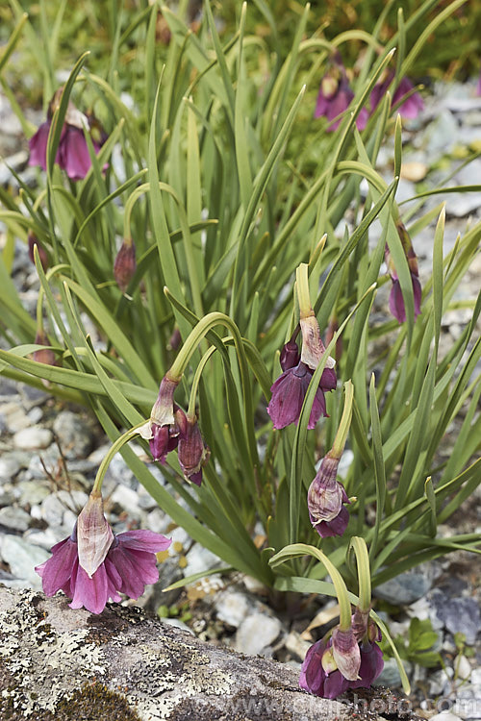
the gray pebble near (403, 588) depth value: 16.0 inches
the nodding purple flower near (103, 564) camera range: 11.4 inches
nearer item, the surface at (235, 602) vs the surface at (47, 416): the surface at (235, 602)
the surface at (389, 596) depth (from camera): 16.0 inches
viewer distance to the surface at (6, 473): 17.4 inches
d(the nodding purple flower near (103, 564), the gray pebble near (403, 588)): 6.2 inches
